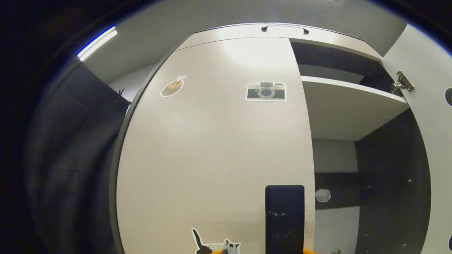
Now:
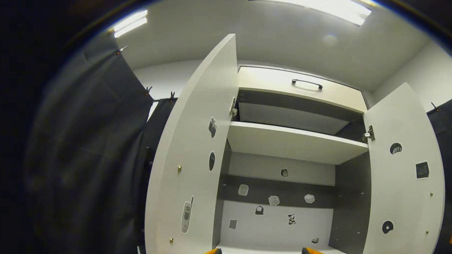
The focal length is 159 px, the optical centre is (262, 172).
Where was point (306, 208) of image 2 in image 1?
[319, 209]
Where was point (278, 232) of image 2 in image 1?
hidden
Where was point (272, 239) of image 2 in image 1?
hidden
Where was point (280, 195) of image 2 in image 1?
hidden
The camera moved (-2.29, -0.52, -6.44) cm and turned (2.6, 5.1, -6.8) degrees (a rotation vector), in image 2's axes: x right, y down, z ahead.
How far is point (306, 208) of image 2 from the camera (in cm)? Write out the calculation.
In image 1: (319, 209)
Lens distortion: too large to triangulate
Depth by eye ~ 20.0 cm
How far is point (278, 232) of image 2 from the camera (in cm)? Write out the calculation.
In image 1: hidden, so can't triangulate
Depth by eye ~ 19.3 cm
